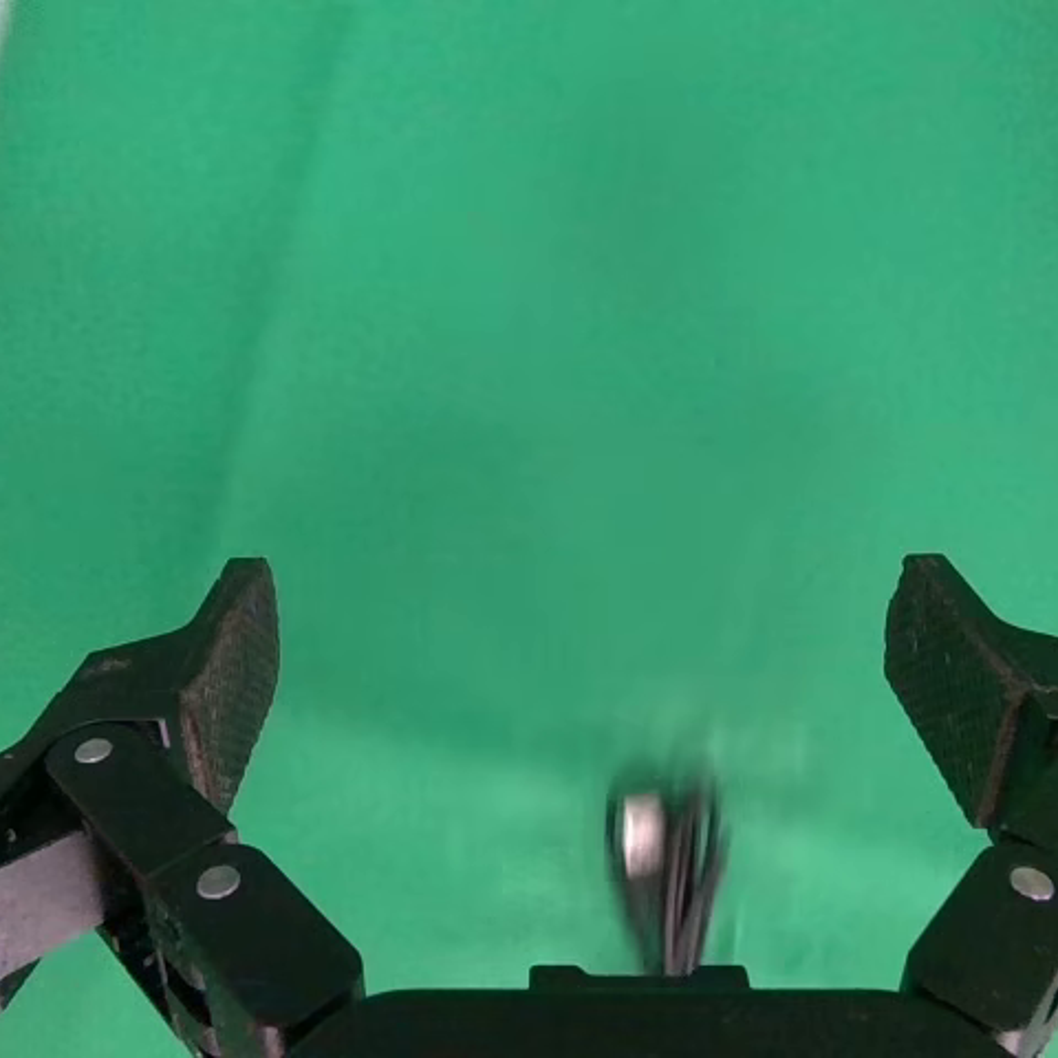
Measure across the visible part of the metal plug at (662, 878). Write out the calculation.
Actual size ≈ 3.4 cm
Edge pixels: (617, 882), (720, 875)
Size in pixels = √((720 − 617)² + (882 − 875)²) = 103 px
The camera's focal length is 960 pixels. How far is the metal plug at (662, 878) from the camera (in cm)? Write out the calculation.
Distance = focal length × actual size ÷ size in pixels = 960 × 3.4 ÷ 103 = 31.7 cm
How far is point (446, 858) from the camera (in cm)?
29.7
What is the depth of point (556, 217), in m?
0.292
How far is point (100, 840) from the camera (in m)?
0.092
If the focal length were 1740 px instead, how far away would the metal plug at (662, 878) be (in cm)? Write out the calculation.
Distance = focal length × actual size ÷ size in pixels = 1740 × 3.4 ÷ 103 = 57.4 cm
